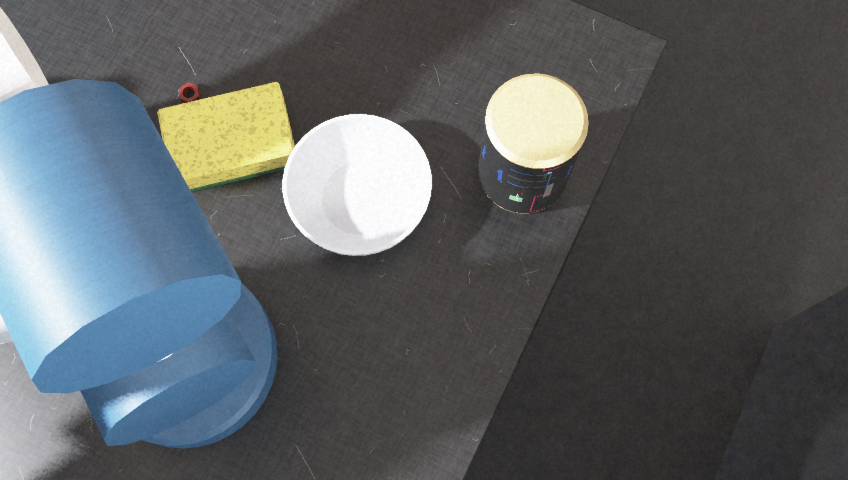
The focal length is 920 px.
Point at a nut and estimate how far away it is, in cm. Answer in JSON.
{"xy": [187, 89], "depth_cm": 78.5}
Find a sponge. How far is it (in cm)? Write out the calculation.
Location: (228, 136)
Edge pixels: (218, 96), (237, 180)
Apparent span = √((237 − 218)² + (180 − 96)²) = 86 px
True span ≈ 7.0 cm
Depth = focal length × true span ÷ apparent span = 920 × 7.0 ÷ 86 = 74.9 cm
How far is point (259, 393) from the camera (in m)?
0.684
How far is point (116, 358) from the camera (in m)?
0.447
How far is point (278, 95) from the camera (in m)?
0.754
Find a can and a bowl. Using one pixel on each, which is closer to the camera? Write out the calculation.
Can: at (531, 142), depth ≈ 65.6 cm
Bowl: at (357, 184), depth ≈ 76.0 cm
Comparison: 65.6 < 76.0
Closer: can
